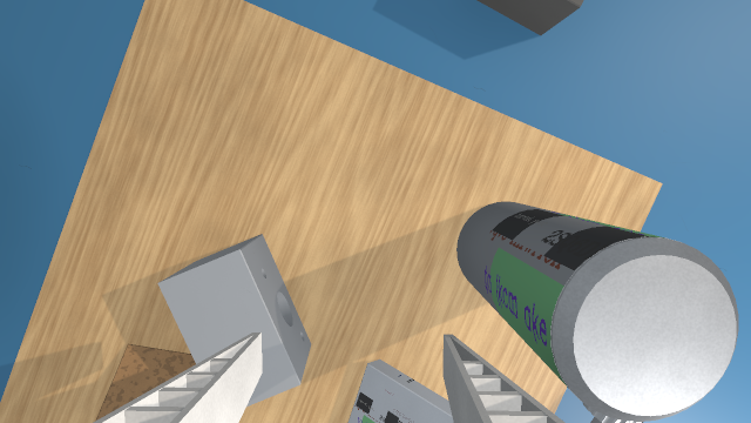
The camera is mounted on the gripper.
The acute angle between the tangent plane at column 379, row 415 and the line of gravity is 53 deg.
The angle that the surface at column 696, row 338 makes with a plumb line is 90 deg.
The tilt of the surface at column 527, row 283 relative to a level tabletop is 90 deg.
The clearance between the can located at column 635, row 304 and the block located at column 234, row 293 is 93 millimeters.
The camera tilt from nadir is 6 deg.
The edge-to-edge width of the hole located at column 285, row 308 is 19 millimeters.
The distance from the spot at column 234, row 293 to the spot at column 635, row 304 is 158 millimeters.
